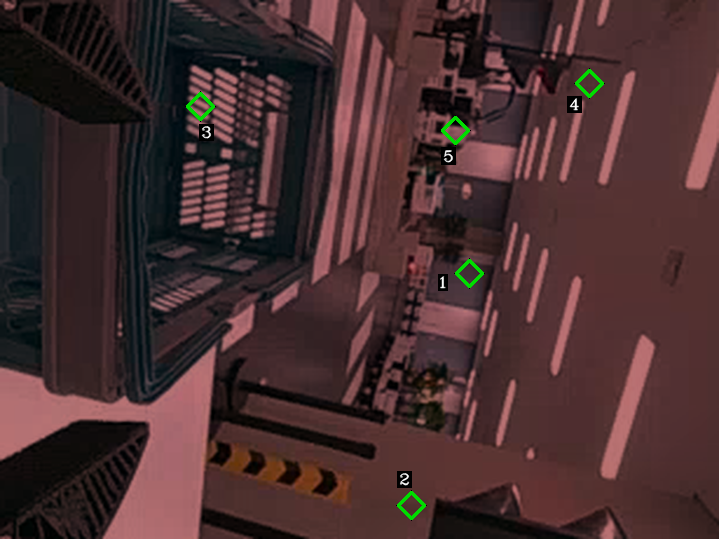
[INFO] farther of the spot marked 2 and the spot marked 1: The spot marked 1.
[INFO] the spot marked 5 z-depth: 9.84 meters.
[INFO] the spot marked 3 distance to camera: 0.49 meters.
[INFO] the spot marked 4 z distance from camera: 7.83 meters.
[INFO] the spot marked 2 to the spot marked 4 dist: 7.41 meters.
